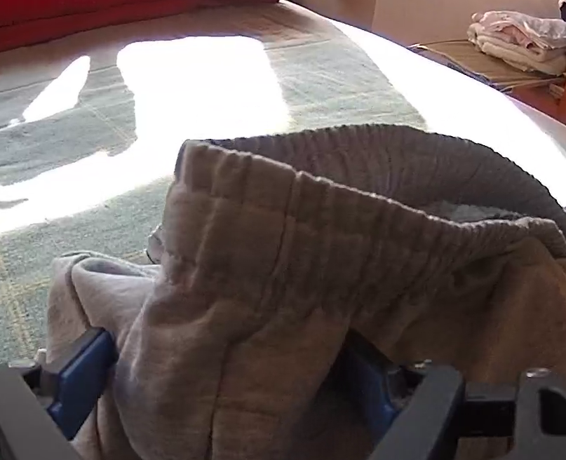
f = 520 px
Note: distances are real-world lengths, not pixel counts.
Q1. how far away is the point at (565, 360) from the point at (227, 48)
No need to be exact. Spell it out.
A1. sixty-eight centimetres

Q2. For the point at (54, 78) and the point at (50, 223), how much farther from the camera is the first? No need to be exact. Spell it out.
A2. twenty-three centimetres

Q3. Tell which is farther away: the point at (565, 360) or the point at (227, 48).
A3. the point at (227, 48)

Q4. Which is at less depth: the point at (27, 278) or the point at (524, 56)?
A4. the point at (27, 278)

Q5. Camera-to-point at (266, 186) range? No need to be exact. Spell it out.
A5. twelve centimetres

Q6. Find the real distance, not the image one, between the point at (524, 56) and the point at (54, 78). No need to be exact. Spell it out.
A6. one hundred nineteen centimetres

